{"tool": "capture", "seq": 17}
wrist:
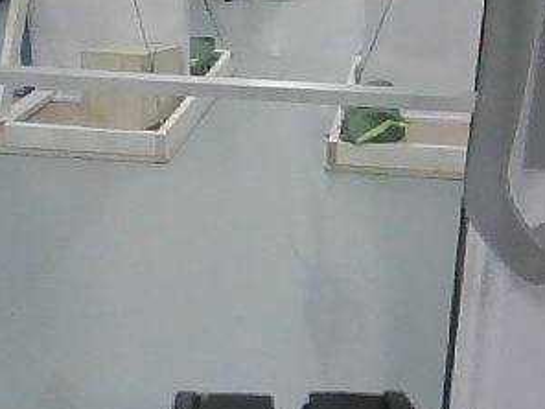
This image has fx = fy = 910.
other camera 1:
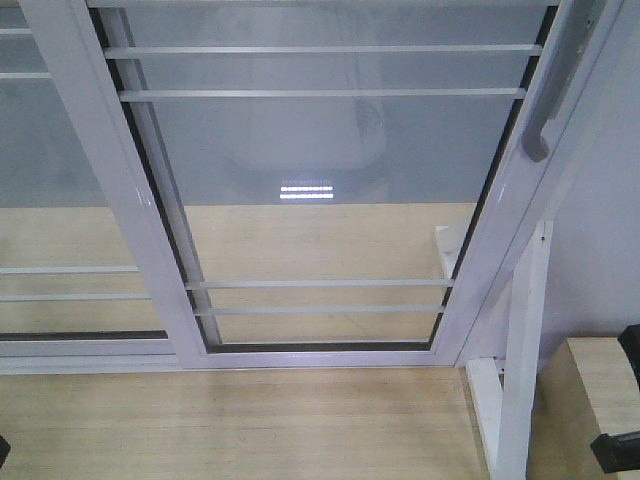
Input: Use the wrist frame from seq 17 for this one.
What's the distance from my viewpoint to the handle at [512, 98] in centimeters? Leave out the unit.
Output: 45.2
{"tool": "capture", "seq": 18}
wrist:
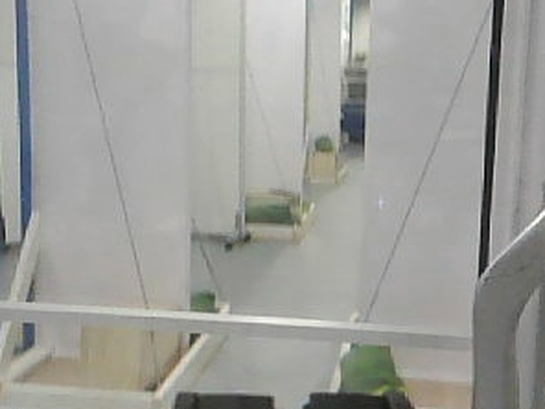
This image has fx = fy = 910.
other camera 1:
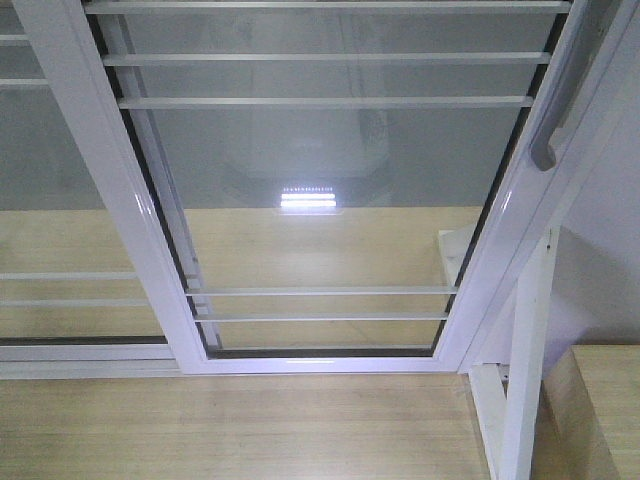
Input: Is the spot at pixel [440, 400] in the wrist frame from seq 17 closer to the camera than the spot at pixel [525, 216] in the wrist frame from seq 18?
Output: No.
